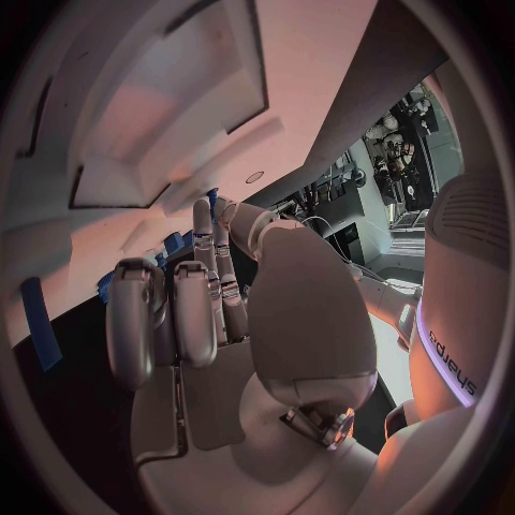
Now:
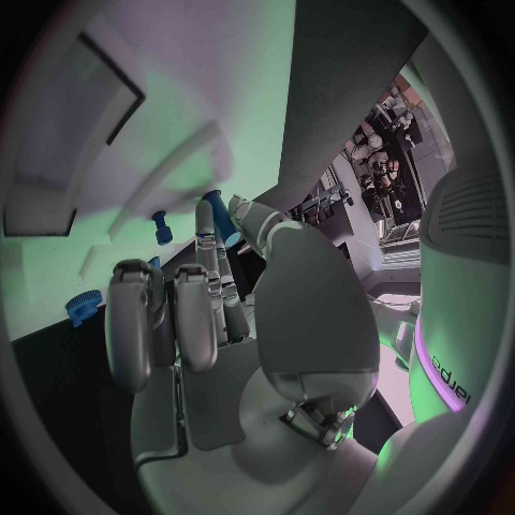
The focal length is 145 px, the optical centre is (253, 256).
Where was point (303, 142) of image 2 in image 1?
[331, 131]
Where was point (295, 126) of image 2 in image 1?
[329, 119]
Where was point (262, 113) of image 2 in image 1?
[312, 113]
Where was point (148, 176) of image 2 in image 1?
[214, 156]
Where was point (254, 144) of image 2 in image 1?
[298, 135]
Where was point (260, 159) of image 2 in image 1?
[298, 146]
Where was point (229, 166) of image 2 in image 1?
[276, 152]
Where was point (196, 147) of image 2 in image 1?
[262, 137]
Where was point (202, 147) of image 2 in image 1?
[266, 137]
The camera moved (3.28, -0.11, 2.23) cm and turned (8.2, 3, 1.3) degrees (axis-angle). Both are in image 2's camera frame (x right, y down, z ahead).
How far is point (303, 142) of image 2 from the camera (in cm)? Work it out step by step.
In image 1: (331, 131)
Lens distortion: too large to triangulate
Depth ≈ 15.2 cm
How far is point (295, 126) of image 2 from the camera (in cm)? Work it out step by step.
In image 1: (329, 119)
Lens distortion: too large to triangulate
Depth ≈ 11.9 cm
